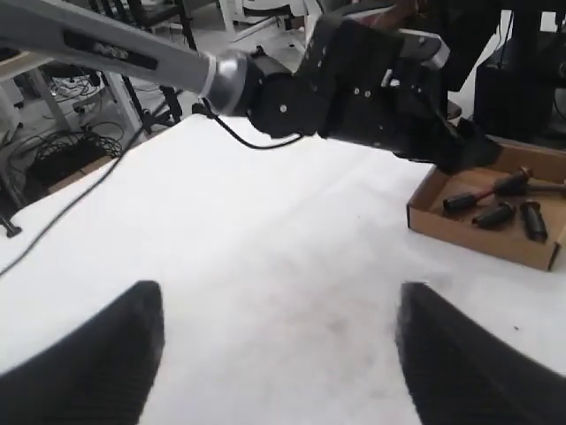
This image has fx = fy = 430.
what is distance of point (370, 226) to the camera
[mm]
Answer: 541
Depth check: which is nearer the camera, point (320, 296) or point (349, 362)?
Answer: point (349, 362)
Which is closer to where the photo was taken from, point (104, 227) or point (367, 260)?
Answer: point (367, 260)
Depth estimate for point (108, 179), please. [mm]
Answer: 769
Guess how far point (138, 301) is from the lens. [mm]
Answer: 100
